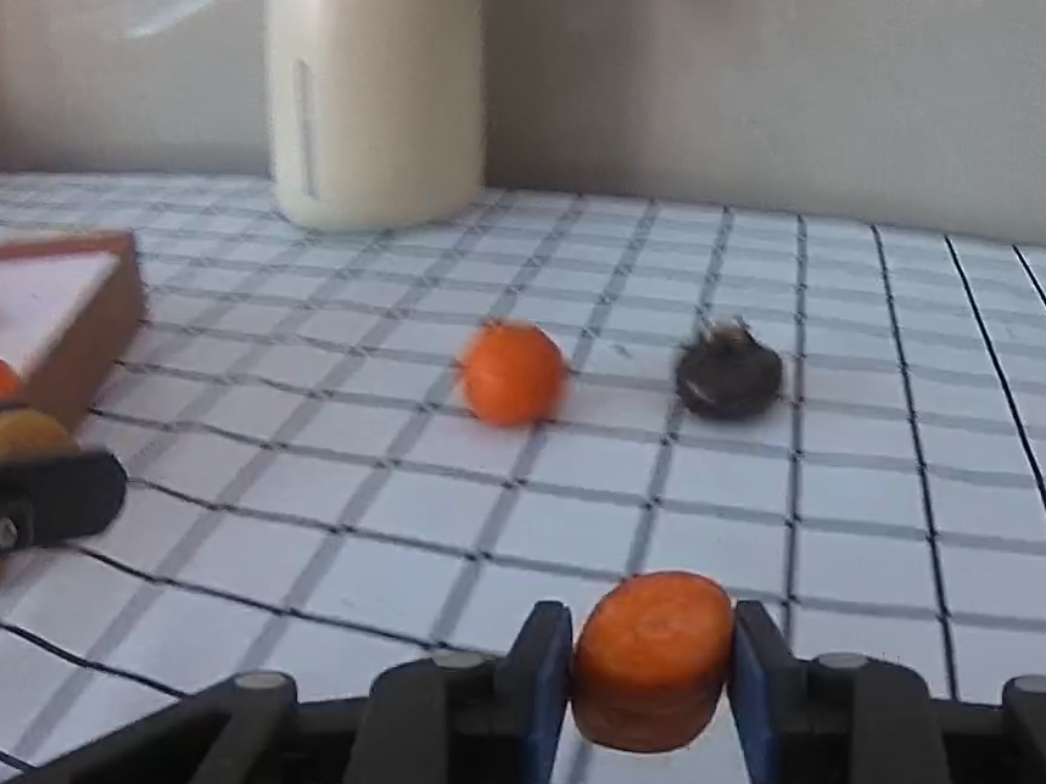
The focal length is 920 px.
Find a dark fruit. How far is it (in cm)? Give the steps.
Location: (728, 375)
Edges: (694, 342), (764, 412)
Apparent size = √((764 − 694)² + (412 − 342)²) = 99 px
Actual size ≈ 3.8 cm
Depth = focal length × actual size / apparent size = 920 × 3.8 / 99 = 35.3 cm
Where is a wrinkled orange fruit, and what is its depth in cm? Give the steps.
Location: (654, 649)
Edges: (641, 753), (661, 573)
Apparent size = √((661 − 641)² + (753 − 573)²) = 181 px
Actual size ≈ 2.8 cm
Depth = focal length × actual size / apparent size = 920 × 2.8 / 181 = 14.2 cm
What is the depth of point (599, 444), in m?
0.340
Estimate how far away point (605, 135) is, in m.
0.613
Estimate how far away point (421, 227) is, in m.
0.533
